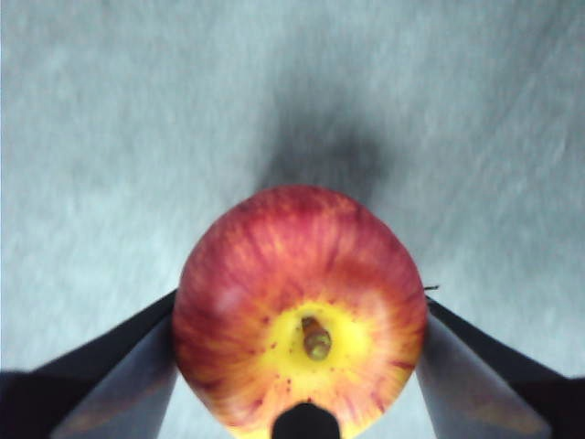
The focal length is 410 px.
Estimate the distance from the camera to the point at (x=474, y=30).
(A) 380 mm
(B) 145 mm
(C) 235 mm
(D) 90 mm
(B) 145 mm
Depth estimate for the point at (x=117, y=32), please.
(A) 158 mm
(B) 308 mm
(A) 158 mm
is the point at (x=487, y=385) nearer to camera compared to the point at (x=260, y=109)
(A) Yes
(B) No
(A) Yes
